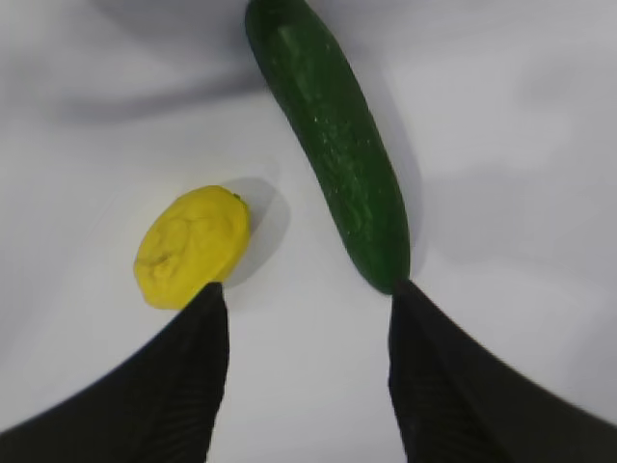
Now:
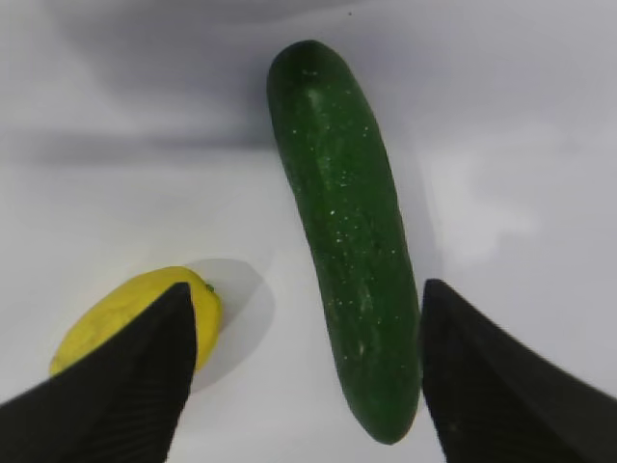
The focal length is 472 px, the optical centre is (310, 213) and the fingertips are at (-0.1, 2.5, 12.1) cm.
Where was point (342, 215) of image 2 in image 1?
[323, 119]
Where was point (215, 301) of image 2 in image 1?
[243, 207]
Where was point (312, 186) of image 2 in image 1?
[297, 103]
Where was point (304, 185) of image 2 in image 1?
[291, 104]
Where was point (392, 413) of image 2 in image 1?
[389, 263]
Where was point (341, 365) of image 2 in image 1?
[346, 239]
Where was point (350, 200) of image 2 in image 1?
[327, 106]
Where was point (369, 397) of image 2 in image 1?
[369, 255]
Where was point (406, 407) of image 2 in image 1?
[399, 259]
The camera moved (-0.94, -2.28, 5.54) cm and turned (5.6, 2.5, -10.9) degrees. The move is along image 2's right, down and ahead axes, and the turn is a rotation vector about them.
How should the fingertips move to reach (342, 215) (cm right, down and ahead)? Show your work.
Same point in image 1: (323, 119)
Lens distortion: small
Corrected for the turn = (323, 119) rotated by (-5.6, -2.5, 10.9) degrees = (315, 168)
Parallax in y = 168 - 215 = -47 px
Pixels from centre = 168 - 213 = -45 px
Depth = (focal length * move down - pixels from centre * move ahead) / parallax = (472 * (-2.28) - (-45) * 5.54) / (-47) = (-1076.16 - (-249.3)) / (-47) = -826.86 / (-47) = 17.6 cm
Right of the camera = (x - centre x) * depth / focal length = (342 - 310) * 17.6 / 472 = 1.2 cm
Down from the camera = (y - centre y) * depth / focal length = (215 - 213) * 17.6 / 472 = 0.1 cm
From the fingertips = (right, down, depth) - fingertips = (1.2, 0.1, 17.6) - (-0.1, 2.5, 12.1) = (1.3, -2.4, 5.5) cm
Would the fingertips close on that exact spot? no
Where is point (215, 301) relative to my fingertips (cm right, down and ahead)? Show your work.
Same point in image 1: (243, 207)
Lens distortion: small
Corrected for the turn = (243, 207) rotated by (-5.6, -2.5, 10.9) degrees = (220, 238)
Parallax in y = 238 - 301 = -63 px
Pixels from centre = 238 - 213 = 25 px
Depth = (focal length * move down - pixels from centre * move ahead) / parallax = (472 * (-2.28) - 25 * 5.54) / (-63) = (-1076.16 - 138.5) / (-63) = -1214.66 / (-63) = 19.3 cm
Right of the camera = (x - centre x) * depth / focal length = (215 - 310) * 19.3 / 472 = -3.9 cm
Down from the camera = (y - centre y) * depth / focal length = (301 - 213) * 19.3 / 472 = 3.6 cm
From the fingertips = (right, down, depth) - fingertips = (-3.9, 3.6, 19.3) - (-0.1, 2.5, 12.1) = (-3.8, 1.1, 7.2) cm
Would the fingertips close on that exact spot? no
